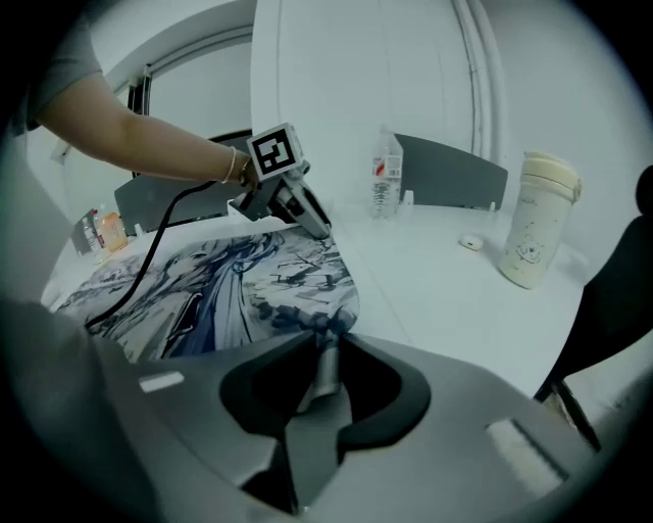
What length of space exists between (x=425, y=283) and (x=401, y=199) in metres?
0.47

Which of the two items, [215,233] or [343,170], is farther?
[343,170]

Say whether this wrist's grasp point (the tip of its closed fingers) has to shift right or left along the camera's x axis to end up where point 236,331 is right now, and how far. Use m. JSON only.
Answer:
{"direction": "left", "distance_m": 0.075}

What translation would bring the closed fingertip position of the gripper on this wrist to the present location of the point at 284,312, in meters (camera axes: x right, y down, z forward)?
(-0.035, -0.003, 0.027)

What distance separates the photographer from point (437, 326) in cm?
11.4

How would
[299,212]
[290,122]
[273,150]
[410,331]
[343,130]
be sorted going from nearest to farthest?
[410,331] < [273,150] < [299,212] < [290,122] < [343,130]

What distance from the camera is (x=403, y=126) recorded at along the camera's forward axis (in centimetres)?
48.1

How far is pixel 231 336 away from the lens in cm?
11.0

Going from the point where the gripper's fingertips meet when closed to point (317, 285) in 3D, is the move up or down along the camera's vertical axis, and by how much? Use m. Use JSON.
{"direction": "up", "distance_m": 0.023}

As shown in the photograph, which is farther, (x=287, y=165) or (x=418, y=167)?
(x=418, y=167)

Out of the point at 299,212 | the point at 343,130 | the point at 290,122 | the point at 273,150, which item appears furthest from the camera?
the point at 343,130

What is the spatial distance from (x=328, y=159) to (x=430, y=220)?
0.41 meters

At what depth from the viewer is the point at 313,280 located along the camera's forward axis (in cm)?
17.2

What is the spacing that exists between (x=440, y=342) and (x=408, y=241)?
0.19 meters

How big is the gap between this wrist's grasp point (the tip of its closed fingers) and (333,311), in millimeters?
30

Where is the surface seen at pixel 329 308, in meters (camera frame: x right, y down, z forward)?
(-0.001, 0.046, 0.136)

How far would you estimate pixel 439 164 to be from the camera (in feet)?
1.52

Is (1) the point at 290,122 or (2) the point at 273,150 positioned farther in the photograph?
(1) the point at 290,122

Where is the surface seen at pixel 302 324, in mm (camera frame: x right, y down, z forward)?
(-24, 58, 128)

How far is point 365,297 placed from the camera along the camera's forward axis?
0.15m

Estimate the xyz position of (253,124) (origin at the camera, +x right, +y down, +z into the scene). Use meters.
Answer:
(-0.262, -0.460, 0.395)

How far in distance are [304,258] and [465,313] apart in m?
0.20

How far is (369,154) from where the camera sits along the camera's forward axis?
20.89 inches

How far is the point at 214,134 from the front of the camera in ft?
1.65

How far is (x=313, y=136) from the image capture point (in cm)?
46.6

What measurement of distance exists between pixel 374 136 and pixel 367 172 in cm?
14.7

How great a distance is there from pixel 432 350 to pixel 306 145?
2.076 ft
